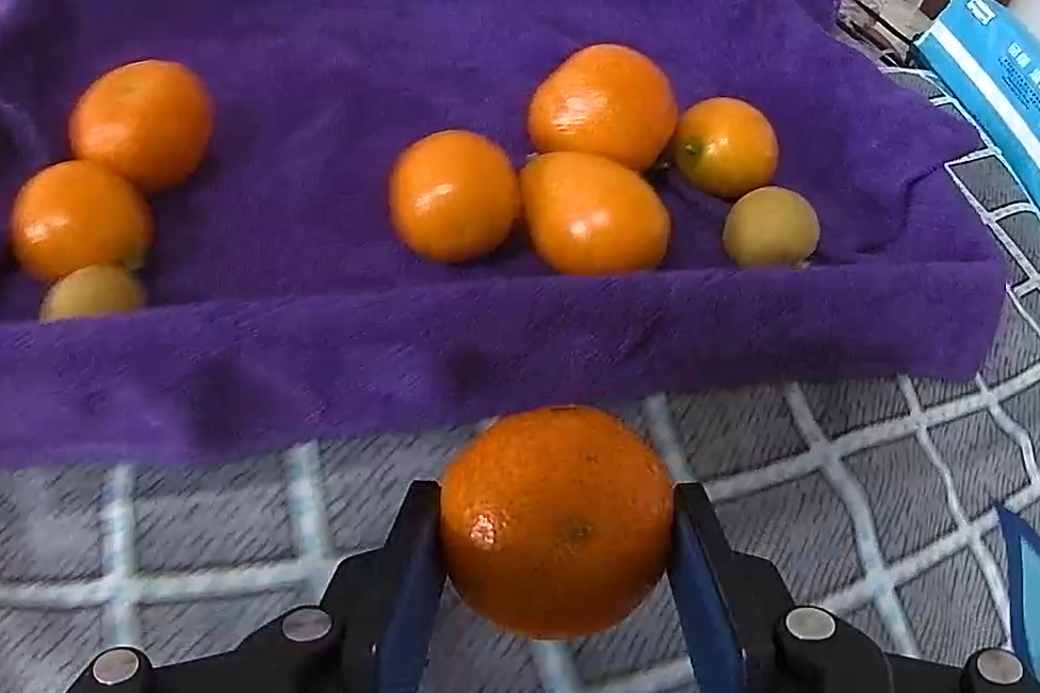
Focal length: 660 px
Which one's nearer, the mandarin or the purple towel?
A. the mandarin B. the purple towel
A
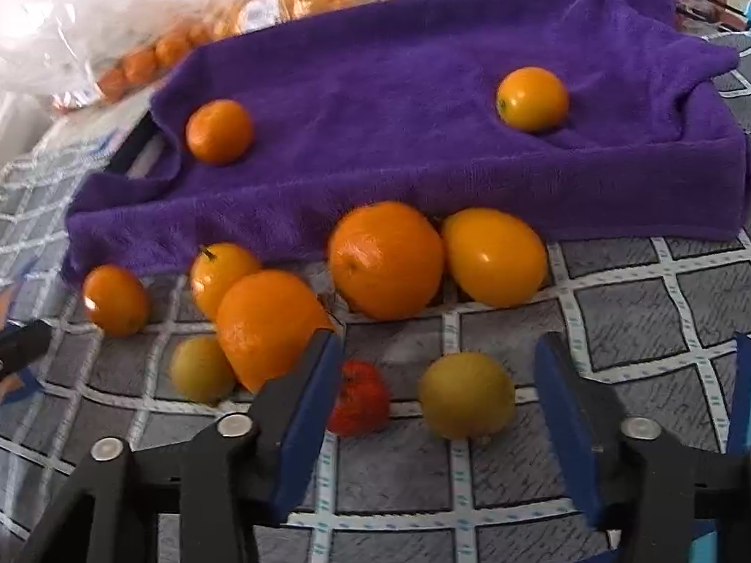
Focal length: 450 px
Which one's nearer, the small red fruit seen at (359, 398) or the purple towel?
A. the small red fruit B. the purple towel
A
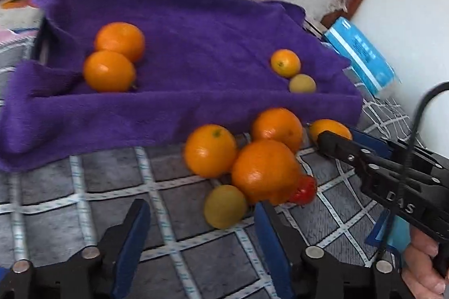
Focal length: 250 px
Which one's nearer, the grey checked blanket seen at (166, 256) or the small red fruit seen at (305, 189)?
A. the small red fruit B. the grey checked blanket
B
